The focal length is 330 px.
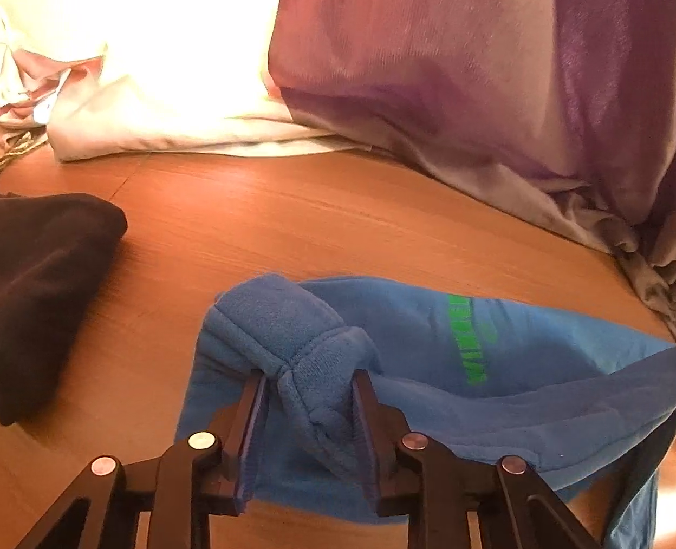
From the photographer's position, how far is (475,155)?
331 mm

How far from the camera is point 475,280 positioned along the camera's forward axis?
283mm

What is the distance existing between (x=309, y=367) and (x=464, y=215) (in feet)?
0.919

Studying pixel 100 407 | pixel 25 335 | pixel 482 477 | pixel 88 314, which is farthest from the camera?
pixel 88 314

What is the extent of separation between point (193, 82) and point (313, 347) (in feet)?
1.101

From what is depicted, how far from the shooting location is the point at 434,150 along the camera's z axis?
1.111 ft

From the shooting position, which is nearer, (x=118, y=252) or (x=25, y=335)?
(x=25, y=335)

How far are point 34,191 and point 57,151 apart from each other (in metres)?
0.056

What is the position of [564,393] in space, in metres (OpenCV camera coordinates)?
(0.176, 0.087, 0.199)

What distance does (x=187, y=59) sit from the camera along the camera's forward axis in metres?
0.274

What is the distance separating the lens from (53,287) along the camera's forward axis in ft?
0.514

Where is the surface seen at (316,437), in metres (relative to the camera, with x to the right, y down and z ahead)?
(-0.007, 0.056, 0.105)

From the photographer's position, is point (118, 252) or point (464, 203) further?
point (464, 203)

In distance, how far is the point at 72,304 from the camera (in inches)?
6.86

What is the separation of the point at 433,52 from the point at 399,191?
0.488ft

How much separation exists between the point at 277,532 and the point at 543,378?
21.1 centimetres

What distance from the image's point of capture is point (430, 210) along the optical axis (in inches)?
12.74

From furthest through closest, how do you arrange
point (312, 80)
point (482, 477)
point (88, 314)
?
point (312, 80) > point (88, 314) > point (482, 477)

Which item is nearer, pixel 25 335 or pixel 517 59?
pixel 25 335

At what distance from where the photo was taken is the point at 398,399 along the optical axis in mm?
165

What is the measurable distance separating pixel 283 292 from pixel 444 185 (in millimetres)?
290

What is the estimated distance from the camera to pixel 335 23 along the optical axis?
0.231 metres

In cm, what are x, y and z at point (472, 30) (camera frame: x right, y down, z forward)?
(10.9, -18.9, 19.0)
